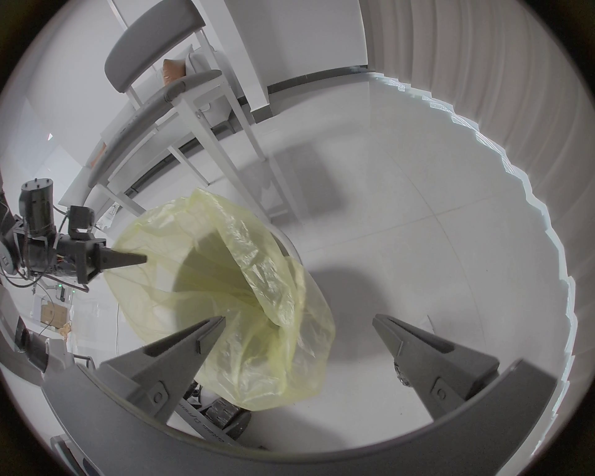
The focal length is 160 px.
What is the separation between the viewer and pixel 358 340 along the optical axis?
317 mm

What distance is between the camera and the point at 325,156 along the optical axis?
2.002 ft

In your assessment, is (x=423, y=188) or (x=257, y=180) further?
(x=257, y=180)

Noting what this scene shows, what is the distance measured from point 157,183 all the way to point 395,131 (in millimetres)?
1729

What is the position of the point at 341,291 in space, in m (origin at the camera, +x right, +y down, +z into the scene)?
(0.108, 0.129, 0.379)

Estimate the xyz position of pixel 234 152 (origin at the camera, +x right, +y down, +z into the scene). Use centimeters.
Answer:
(-37.2, -51.2, 84.1)

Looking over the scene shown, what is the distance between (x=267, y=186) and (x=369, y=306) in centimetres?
53.8

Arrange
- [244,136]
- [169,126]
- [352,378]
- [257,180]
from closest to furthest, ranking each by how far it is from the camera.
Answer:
[169,126], [352,378], [257,180], [244,136]

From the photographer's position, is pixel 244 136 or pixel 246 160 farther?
pixel 244 136

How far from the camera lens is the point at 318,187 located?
1.781 ft

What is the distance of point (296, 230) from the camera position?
48.9 cm

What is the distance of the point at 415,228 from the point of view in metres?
0.39

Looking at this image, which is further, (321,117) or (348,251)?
(321,117)

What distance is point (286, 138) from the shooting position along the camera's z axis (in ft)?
2.47

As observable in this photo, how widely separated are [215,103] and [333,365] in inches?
53.47

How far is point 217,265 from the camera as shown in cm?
27.0

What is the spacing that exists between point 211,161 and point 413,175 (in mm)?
1074

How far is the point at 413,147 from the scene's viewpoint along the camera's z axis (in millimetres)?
522

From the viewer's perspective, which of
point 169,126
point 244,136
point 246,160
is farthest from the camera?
point 244,136

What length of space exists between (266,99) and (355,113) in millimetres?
591

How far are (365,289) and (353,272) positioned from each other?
0.05 metres

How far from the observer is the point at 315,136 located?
698mm

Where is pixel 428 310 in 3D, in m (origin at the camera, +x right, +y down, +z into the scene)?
(0.314, 0.172, 0.296)
